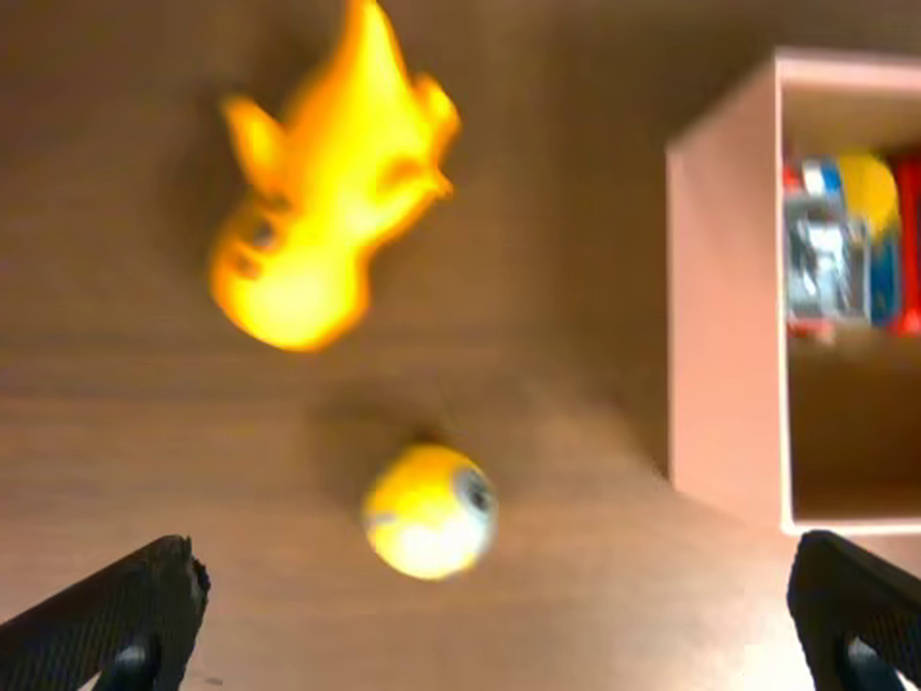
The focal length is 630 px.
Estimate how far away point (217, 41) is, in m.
0.315
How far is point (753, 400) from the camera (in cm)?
26.1
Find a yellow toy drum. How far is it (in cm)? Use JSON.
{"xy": [428, 507], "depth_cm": 26.2}
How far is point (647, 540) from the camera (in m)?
0.331
